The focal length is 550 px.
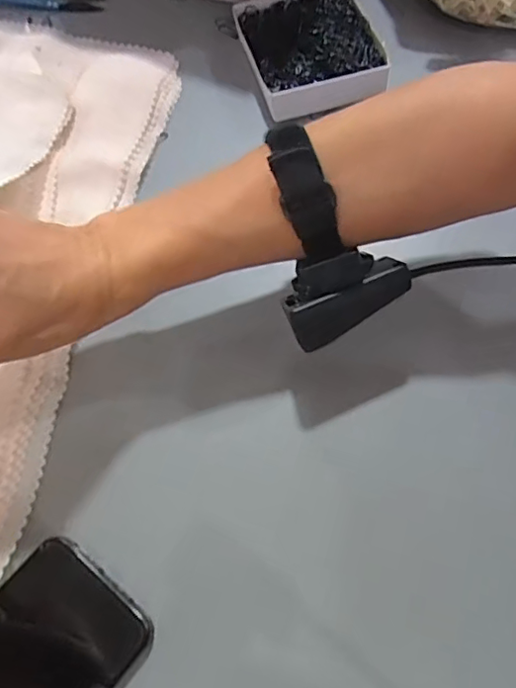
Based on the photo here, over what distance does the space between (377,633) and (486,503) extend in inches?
3.50

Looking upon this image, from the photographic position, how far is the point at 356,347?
346 mm

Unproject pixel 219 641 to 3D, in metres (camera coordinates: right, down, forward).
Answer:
(-0.014, 0.149, 0.310)

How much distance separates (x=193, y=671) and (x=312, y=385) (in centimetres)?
15.6

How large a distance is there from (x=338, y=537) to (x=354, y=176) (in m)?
0.197

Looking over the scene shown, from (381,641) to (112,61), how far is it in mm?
450

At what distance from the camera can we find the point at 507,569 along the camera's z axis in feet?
0.968

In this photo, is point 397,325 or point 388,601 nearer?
point 388,601

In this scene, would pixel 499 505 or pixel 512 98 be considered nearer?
pixel 512 98

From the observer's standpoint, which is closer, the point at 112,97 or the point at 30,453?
the point at 30,453

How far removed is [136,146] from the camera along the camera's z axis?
42.0cm

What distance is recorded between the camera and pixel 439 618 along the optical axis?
0.297m

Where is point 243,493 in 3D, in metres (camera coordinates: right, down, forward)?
(-0.003, 0.082, 0.328)

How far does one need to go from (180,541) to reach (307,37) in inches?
14.58

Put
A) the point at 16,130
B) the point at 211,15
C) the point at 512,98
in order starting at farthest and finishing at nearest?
the point at 211,15
the point at 16,130
the point at 512,98

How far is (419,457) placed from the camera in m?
0.320

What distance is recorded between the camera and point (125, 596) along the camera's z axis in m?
0.324

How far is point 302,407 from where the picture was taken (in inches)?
13.48

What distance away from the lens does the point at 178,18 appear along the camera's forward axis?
18.88 inches

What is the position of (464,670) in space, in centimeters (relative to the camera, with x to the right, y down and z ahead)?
(10.9, 16.6, 28.6)

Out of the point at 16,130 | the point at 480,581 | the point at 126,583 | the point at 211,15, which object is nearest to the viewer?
the point at 480,581

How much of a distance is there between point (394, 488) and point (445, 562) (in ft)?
0.154

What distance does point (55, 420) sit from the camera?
1.199 ft
